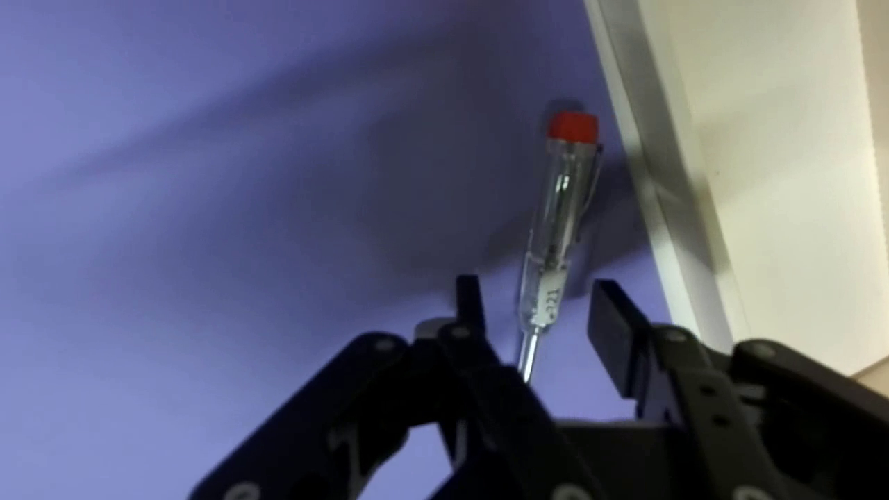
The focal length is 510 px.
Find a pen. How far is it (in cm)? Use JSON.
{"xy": [572, 137], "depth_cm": 16.4}
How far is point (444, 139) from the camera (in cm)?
16.3
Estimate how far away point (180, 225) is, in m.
0.154
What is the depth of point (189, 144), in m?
0.147
